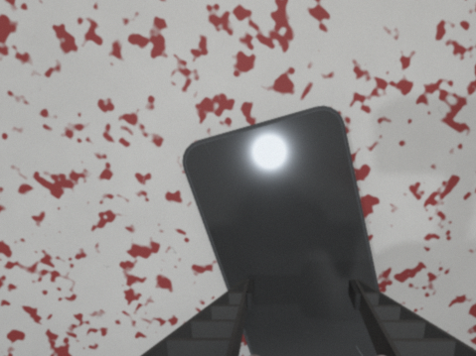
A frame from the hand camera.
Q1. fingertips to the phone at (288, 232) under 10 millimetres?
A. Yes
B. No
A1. B

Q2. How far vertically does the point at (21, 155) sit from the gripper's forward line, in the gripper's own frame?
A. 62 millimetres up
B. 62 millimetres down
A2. A

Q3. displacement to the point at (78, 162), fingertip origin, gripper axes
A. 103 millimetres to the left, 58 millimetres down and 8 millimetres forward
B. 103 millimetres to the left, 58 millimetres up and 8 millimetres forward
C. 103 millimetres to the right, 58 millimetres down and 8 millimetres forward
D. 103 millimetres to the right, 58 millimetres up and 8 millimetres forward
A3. B

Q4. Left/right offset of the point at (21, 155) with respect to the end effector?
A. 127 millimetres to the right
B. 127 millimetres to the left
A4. B

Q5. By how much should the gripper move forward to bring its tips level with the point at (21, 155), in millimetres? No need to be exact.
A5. 7 millimetres.

